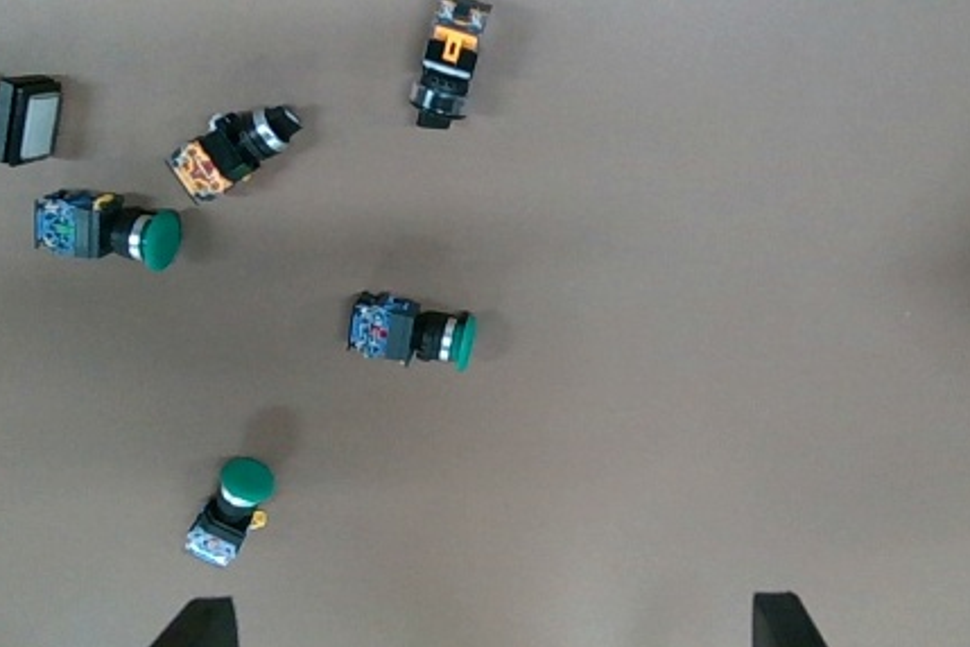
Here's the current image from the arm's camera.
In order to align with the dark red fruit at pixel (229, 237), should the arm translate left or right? I can't find the dark red fruit in this picture.
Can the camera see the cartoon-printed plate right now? no
